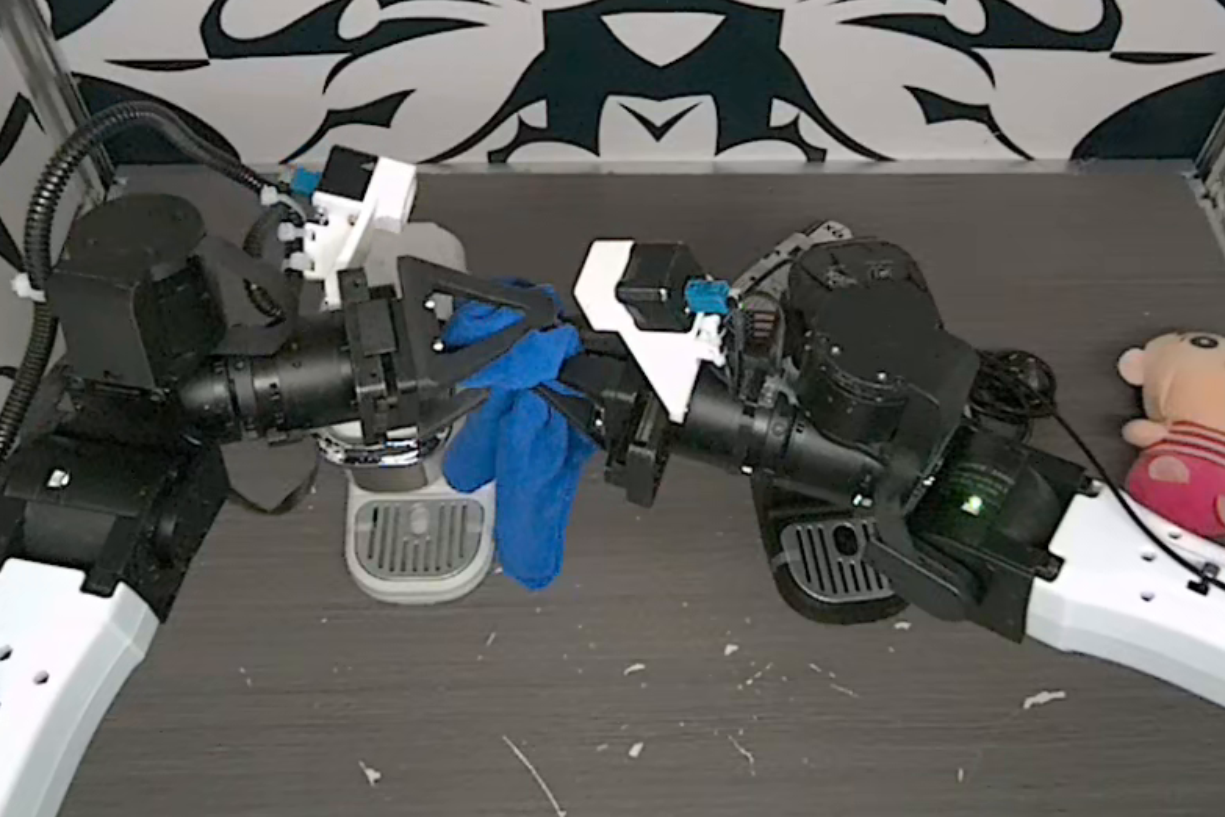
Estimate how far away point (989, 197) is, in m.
1.235
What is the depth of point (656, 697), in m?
0.887
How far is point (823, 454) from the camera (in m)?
0.530
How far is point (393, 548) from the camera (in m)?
0.933
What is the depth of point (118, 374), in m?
0.503
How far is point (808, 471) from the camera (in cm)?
55.4
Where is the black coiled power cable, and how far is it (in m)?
(1009, 388), 1.025 m
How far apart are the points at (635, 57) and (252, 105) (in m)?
0.389
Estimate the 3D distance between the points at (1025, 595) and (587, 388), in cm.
21.3
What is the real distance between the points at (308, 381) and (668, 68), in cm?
69.4
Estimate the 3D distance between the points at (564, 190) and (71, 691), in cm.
83.0
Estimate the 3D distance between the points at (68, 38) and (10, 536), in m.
0.789
